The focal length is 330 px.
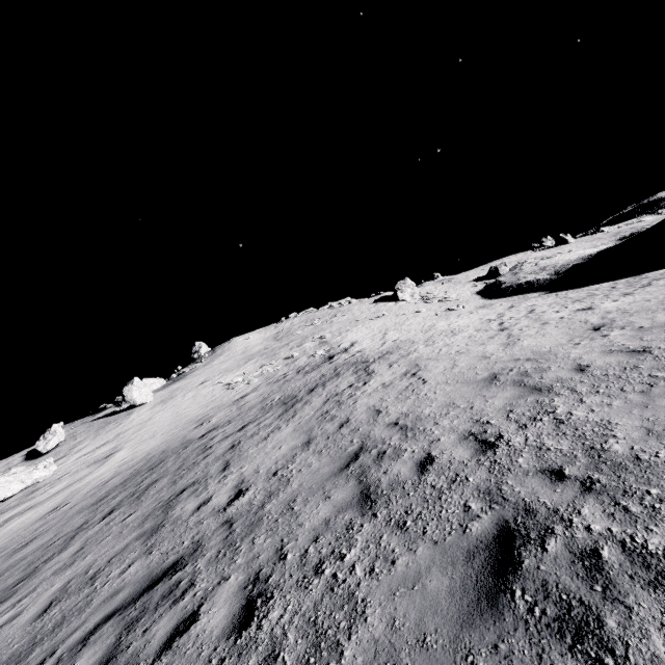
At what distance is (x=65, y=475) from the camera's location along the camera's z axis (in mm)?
18688

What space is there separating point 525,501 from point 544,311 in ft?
53.3

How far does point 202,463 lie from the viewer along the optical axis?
11469 mm

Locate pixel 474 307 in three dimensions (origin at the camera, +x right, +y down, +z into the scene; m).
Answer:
(13.81, -2.48, 32.38)

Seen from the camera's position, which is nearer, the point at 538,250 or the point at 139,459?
the point at 139,459

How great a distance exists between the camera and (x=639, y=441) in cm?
402

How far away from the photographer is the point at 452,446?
581cm

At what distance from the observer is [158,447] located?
675 inches

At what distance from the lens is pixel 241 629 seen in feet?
12.7

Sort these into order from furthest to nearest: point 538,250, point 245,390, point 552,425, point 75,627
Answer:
1. point 538,250
2. point 245,390
3. point 75,627
4. point 552,425

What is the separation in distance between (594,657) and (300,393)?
14081 millimetres

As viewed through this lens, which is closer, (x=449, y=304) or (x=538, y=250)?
(x=449, y=304)

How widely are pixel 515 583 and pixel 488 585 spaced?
234 mm

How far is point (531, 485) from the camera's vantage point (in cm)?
403

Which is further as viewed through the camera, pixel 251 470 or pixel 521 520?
pixel 251 470

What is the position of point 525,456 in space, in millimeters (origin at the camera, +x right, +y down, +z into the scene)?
(2710, 1746, 4676)

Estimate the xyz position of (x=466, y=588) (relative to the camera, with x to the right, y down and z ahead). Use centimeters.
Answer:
(124, 237, 308)

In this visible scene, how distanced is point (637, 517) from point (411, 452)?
3517 mm

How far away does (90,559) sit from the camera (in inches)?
316

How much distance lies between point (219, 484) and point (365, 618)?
6.80m

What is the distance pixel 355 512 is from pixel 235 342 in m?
50.3

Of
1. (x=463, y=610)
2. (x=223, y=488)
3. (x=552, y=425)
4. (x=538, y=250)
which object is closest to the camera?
(x=463, y=610)

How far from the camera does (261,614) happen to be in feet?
13.0
